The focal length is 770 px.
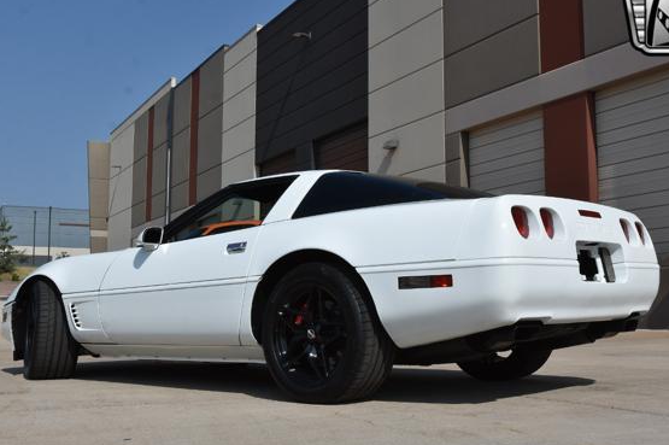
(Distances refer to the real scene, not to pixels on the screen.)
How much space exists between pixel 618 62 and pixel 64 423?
11358 millimetres

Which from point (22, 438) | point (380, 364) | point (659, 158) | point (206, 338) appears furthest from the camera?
point (659, 158)

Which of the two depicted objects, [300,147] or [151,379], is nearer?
[151,379]

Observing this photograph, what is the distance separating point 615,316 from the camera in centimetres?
391

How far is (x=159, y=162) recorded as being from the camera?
34.3 m

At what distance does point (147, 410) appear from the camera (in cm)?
371

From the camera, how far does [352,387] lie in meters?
3.58

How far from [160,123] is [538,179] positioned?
23.8 m

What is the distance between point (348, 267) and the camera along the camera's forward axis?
3.77m

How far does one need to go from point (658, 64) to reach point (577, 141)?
2002 millimetres

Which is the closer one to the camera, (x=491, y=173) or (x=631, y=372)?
(x=631, y=372)

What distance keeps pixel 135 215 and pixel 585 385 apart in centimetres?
3491

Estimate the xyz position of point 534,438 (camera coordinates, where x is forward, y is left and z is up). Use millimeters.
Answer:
(2882, -747, -805)

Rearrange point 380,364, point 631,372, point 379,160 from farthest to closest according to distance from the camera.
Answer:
point 379,160 → point 631,372 → point 380,364

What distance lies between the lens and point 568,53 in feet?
44.1

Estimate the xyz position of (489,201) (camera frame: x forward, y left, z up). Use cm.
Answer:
(344, -70, 9)

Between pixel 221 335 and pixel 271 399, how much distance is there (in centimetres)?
52

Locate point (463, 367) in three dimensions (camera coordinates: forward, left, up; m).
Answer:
(4.92, -0.82, -0.92)

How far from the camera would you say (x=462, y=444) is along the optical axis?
2782mm

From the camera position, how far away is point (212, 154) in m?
28.8

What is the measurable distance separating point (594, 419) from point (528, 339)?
0.43 meters

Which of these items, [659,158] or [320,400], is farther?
[659,158]

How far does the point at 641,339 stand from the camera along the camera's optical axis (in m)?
9.29
